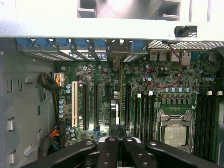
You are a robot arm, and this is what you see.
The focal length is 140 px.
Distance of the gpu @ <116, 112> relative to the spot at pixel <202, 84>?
19.3 cm
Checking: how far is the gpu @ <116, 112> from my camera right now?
20.1 cm
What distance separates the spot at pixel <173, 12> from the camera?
25.4 cm
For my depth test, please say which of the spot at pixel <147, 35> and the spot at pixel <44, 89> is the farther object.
the spot at pixel <44, 89>
